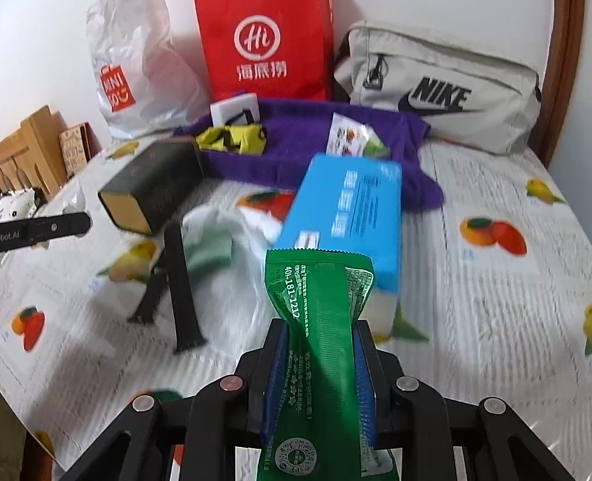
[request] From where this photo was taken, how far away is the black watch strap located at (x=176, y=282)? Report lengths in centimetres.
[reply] around 24.0 cm
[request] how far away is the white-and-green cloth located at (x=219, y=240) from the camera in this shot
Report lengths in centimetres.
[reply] around 25.4 cm
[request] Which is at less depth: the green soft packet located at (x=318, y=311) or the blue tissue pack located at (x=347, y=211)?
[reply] the green soft packet
